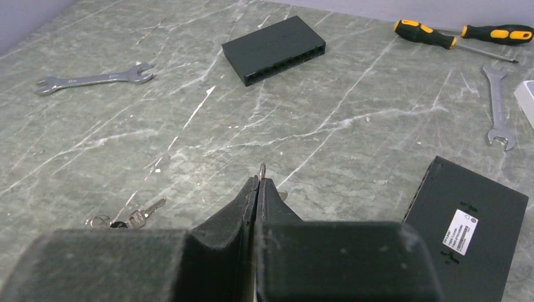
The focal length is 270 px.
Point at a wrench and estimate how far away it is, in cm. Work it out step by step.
Position in the image: (52, 83)
Edge pixels: (43, 87), (140, 73)
Apparent size = √((140 − 43)² + (87 − 73)²) = 98 px
Real size ≈ 18.5 cm
Depth = focal length × real size ÷ apparent size = 270 × 18.5 ÷ 98 = 51.0 cm
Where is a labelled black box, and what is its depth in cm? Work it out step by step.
Position in the image: (275, 48)
Edge pixels: (232, 66), (314, 32)
Apparent size = √((314 − 232)² + (66 − 32)²) = 89 px
Real size ≈ 16.2 cm
Depth = focal length × real size ÷ apparent size = 270 × 16.2 ÷ 89 = 49.1 cm
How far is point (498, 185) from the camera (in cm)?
30.9
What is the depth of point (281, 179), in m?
0.366
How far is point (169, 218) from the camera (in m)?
0.350
